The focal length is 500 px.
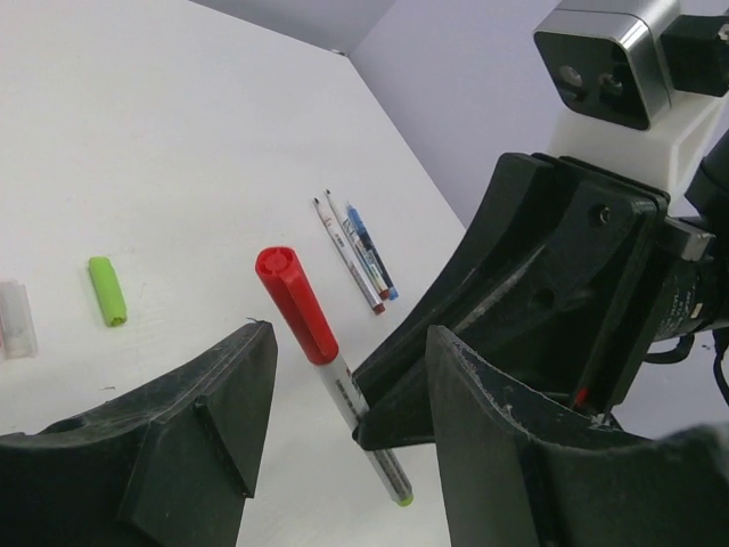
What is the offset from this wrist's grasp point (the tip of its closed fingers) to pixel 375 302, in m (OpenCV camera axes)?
(0.015, 0.010, 0.321)

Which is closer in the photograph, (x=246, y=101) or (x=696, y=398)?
(x=246, y=101)

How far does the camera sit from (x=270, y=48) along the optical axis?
63.7 cm

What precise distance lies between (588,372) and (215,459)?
139 millimetres

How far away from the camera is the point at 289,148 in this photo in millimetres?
528

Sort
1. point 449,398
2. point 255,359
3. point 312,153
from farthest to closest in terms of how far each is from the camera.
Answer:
point 312,153 > point 255,359 > point 449,398

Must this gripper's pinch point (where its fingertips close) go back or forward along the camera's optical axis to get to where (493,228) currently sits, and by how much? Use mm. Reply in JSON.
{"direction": "forward", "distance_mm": 41}

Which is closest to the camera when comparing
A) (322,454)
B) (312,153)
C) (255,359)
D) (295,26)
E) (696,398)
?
(255,359)

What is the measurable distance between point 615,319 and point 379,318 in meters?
0.309

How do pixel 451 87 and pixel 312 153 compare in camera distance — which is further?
pixel 451 87

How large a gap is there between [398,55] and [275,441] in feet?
2.267

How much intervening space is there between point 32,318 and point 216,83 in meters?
0.330

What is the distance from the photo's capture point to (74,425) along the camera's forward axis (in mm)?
73

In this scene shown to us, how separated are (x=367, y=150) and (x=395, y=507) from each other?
1.502 feet

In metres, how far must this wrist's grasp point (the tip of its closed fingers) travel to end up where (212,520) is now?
0.068

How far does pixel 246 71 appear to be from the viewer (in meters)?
0.558

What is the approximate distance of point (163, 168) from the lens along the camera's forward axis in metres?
0.381

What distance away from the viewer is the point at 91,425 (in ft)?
0.235

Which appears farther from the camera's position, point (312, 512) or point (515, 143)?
point (515, 143)

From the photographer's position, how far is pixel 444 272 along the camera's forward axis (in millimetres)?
198

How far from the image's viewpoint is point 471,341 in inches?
6.81

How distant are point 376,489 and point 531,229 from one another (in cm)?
24.1

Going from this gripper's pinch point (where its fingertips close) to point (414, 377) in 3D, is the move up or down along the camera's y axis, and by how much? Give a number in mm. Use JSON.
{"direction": "down", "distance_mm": 19}

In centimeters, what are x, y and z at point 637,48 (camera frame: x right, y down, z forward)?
(8.1, -6.7, 14.7)

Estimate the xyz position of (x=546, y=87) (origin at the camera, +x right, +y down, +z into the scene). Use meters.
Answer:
(0.257, -0.264, 0.699)

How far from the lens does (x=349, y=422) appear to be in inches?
7.04

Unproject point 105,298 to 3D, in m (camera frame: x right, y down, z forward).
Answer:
(-0.148, 0.014, 0.281)
